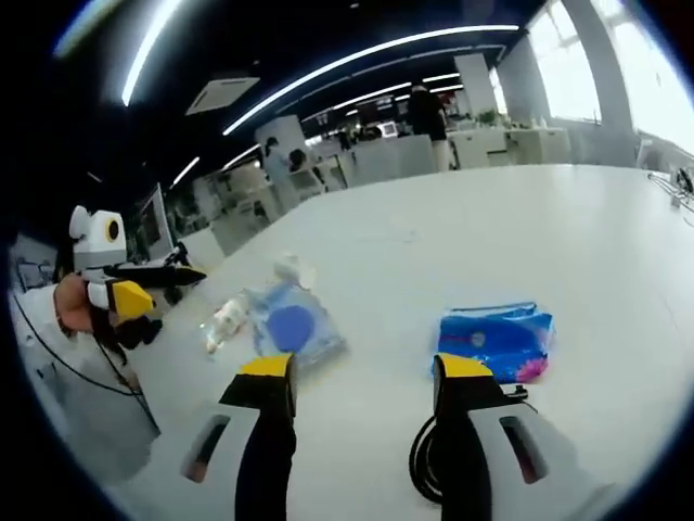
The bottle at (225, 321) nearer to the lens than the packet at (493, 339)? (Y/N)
N.

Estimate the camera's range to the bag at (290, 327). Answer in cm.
I'd say 33.7 cm.

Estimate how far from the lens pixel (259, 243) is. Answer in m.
0.825 m from the camera.

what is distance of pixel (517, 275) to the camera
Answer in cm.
Pixel (517, 275) sits about 28.9 cm away.

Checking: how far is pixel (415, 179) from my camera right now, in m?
Its depth is about 0.926 m.

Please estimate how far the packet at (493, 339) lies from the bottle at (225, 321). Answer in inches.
That's roughly 16.5 in.

